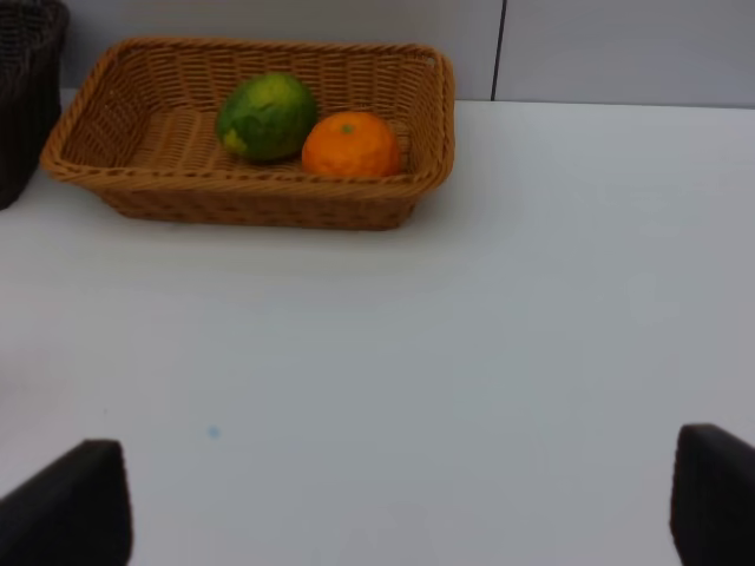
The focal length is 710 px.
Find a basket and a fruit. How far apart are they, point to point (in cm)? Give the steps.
Basket: at (254, 201), depth ~ 52.2 cm
Fruit: at (268, 116), depth ~ 55.4 cm
Gap across the image ~ 7.0 cm
Depth gap = 55.4 - 52.2 = 3.2 cm
Distance = sqrt(gap across the image**2 + depth gap**2) = sqrt(7.0**2 + 3.2**2) = 7.7 cm
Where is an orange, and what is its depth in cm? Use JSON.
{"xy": [350, 144], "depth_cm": 52.3}
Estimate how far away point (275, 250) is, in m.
0.55
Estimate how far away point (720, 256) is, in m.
0.54
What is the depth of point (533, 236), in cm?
55.4
